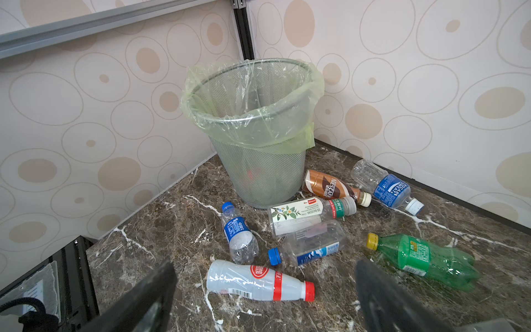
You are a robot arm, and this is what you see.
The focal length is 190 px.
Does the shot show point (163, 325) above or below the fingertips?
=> Below
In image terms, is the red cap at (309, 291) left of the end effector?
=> No
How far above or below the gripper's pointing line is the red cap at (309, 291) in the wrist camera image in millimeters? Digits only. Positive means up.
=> -263
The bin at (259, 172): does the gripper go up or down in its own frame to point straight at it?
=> down
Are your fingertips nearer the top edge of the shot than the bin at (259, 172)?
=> No
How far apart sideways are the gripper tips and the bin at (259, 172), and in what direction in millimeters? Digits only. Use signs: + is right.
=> -9
